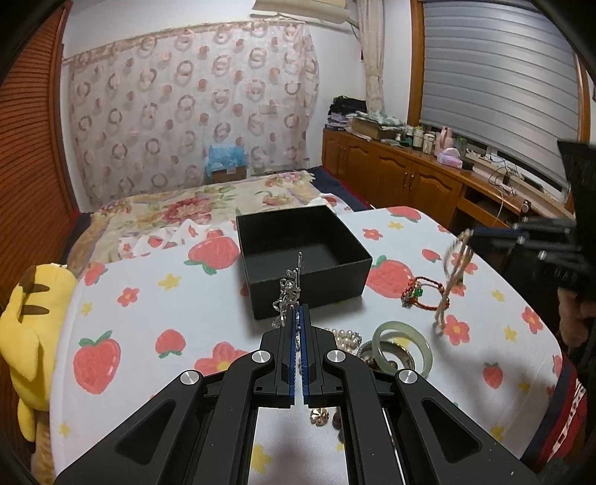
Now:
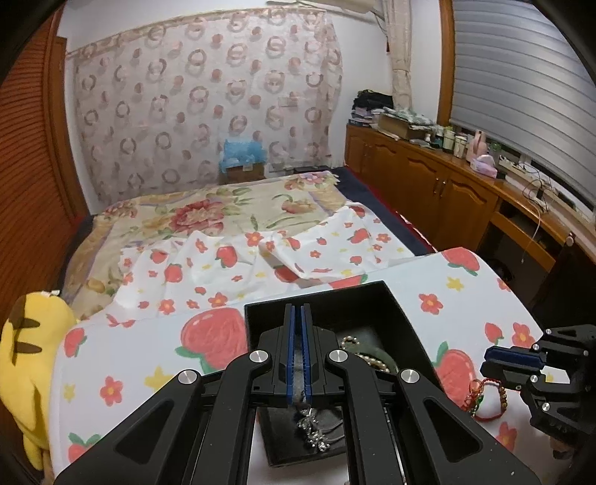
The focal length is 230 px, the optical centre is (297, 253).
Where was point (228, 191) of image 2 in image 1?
[215, 189]
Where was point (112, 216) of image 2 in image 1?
[108, 212]
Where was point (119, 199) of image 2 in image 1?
[111, 200]
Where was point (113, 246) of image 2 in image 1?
[111, 236]
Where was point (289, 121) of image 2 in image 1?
[269, 127]
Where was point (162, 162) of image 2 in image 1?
[152, 166]
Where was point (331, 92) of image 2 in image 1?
[308, 99]
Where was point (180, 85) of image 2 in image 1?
[169, 94]
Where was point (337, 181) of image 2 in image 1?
[313, 179]
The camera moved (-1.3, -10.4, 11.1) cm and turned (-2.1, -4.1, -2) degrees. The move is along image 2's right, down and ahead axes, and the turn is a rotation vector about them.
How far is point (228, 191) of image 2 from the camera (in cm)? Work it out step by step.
Match in image 1: (215, 189)
Lens distortion: too large to triangulate
Depth by eye ≈ 112.4 cm
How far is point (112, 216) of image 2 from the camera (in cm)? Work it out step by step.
Match in image 1: (108, 212)
Lens distortion: too large to triangulate
Depth by eye ≈ 87.3 cm
